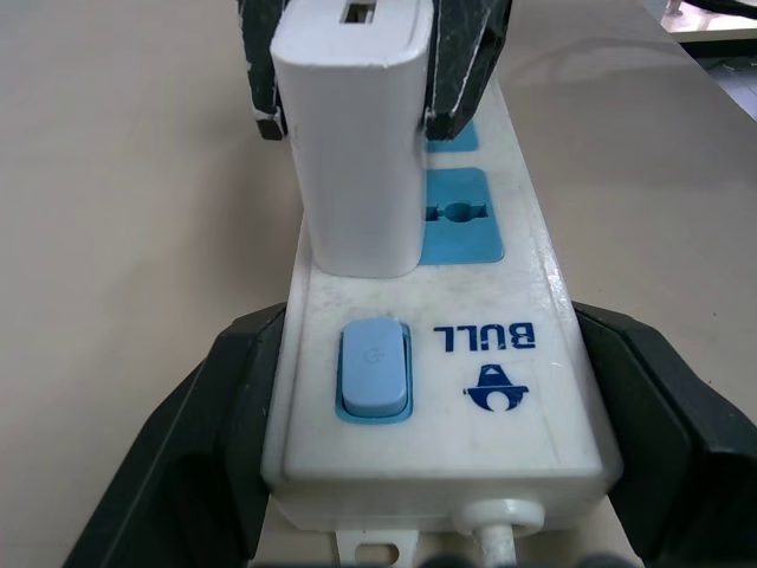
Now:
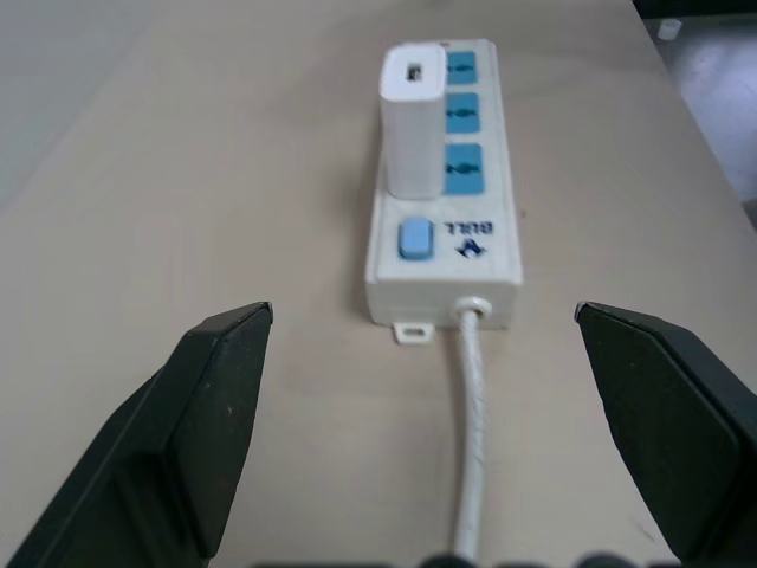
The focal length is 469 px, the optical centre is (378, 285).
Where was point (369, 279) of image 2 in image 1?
[271, 476]
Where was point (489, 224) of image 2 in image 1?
[525, 326]
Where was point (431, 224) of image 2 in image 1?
[406, 330]
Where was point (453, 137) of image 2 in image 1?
[435, 159]
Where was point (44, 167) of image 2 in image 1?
out of view
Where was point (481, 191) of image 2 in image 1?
[499, 254]
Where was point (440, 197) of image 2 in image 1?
[420, 268]
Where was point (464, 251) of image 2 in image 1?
[482, 396]
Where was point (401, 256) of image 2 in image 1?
[344, 412]
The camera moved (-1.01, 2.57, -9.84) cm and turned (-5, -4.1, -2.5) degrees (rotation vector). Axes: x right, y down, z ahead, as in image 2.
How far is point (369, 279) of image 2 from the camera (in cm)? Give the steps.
Same point in image 1: (271, 476)
Lens distortion: small
Corrected for the turn = (271, 476) rotated by (5, 4.1, 2.5) degrees = (302, 424)
Parallax in y = 424 - 279 = 145 px
Pixels from centre = 424 - 285 = 139 px
Depth = (focal length · move down - pixels from centre · move ahead) / parallax = (469 · 2.57 - 139 · (-9.84)) / 145 = (1205.33 - (-1367.76)) / 145 = 2573.09 / 145 = 17.7 cm
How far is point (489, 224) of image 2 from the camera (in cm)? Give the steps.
Same point in image 1: (525, 326)
Lens distortion: small
Corrected for the turn = (525, 326) rotated by (5, 4.1, 2.5) degrees = (561, 293)
Parallax in x = 561 - 489 = 72 px
Pixels from centre = 561 - 378 = 183 px
Depth = (focal length · move right - pixels from centre · move ahead) / parallax = (469 · (-1.01) - 183 · (-9.84)) / 72 = (-473.69 - (-1800.72)) / 72 = 1327.03 / 72 = 18.4 cm
